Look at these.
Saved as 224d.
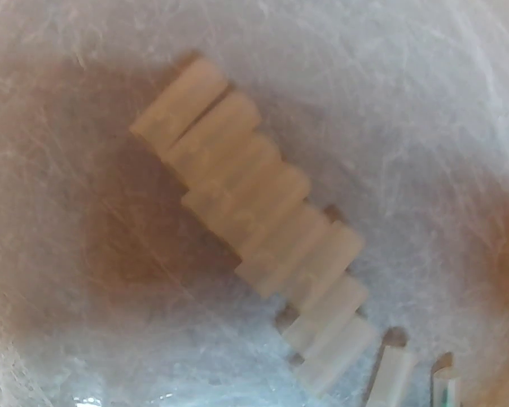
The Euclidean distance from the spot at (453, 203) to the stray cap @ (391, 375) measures 0.088 m.
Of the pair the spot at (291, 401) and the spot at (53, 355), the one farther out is the spot at (291, 401).
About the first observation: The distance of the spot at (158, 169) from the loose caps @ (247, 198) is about 0.034 m.
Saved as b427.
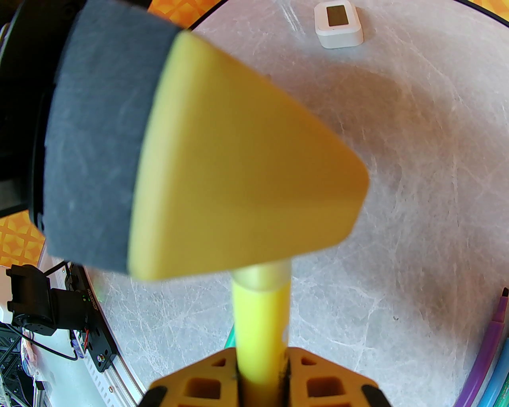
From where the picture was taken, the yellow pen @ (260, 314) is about 0.062 m away.
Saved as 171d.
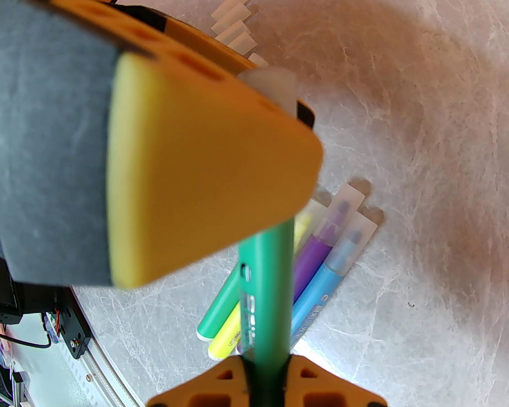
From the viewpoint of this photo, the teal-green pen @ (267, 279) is 0.073 m away.
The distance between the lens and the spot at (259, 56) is 0.220 m.
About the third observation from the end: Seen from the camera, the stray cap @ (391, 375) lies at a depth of 0.149 m.
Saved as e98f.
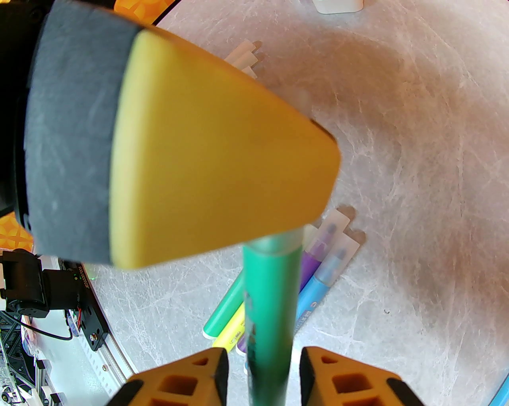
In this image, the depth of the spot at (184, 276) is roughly 0.239 m.
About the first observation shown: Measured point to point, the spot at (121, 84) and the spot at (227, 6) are 0.055 m apart.
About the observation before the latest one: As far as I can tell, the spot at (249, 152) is 0.043 m from the camera.
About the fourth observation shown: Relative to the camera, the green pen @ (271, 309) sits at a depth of 0.067 m.
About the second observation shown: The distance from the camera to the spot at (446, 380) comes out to 0.129 m.
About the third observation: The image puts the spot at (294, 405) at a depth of 0.061 m.
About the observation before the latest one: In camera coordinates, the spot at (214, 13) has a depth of 0.237 m.
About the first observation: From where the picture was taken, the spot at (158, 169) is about 0.132 m away.
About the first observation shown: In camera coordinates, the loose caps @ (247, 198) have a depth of 0.134 m.
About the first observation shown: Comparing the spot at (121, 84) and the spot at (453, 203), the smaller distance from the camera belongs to the spot at (121, 84).
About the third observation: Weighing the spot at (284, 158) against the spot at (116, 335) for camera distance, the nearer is the spot at (284, 158).
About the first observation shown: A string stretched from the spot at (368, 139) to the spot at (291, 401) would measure 0.115 m.
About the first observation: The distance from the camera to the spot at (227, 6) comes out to 0.142 m.
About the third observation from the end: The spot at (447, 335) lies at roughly 0.141 m from the camera.
